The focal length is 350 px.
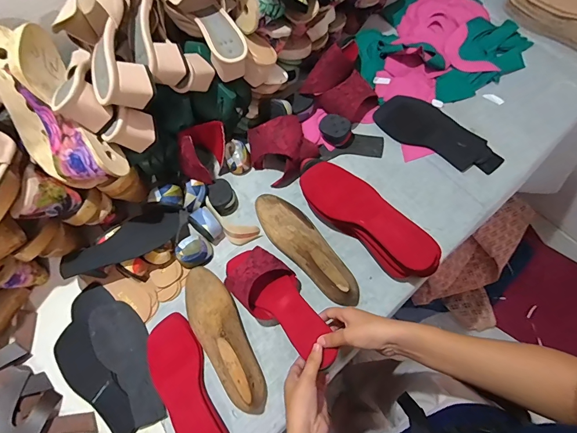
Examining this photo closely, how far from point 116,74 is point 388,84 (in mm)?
534

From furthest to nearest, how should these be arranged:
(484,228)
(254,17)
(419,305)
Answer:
(419,305) > (484,228) > (254,17)

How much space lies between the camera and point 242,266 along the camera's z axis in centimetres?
58.2

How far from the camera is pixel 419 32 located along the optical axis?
0.781m

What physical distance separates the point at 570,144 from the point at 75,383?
148.0cm

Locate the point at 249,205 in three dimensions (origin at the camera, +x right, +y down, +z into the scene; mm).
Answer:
(-75, -22, 677)

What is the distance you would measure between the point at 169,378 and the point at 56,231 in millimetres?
306

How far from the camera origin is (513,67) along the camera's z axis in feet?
2.399

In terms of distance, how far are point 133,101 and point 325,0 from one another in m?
0.384

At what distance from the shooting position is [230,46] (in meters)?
0.552

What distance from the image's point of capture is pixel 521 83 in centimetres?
70.6

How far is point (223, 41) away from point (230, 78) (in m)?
0.058

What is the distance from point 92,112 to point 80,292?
1.092 feet

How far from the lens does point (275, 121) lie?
0.644 m

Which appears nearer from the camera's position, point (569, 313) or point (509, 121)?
point (509, 121)

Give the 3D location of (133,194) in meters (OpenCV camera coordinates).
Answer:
(-0.277, -0.039, 0.623)

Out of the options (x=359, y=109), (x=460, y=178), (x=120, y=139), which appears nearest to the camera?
(x=120, y=139)

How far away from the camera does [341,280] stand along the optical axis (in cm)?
53.6

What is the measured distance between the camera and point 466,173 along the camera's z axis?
2.154ft

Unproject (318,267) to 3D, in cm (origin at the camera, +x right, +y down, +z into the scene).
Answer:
(4.7, 8.0, 54.9)

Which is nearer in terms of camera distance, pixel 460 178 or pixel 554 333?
pixel 460 178

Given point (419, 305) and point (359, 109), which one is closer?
point (359, 109)

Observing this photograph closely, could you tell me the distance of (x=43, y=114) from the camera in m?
0.503
